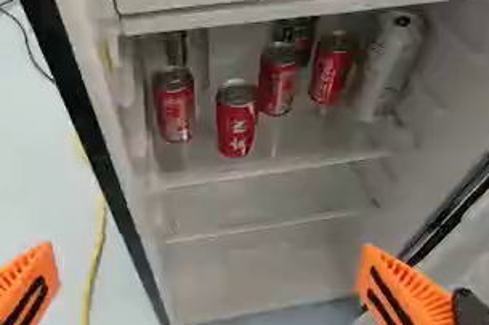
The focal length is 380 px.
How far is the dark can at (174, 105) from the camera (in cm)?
53.9
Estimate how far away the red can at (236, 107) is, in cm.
52.8
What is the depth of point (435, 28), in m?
0.481
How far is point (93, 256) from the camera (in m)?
0.880
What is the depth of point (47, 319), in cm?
79.5
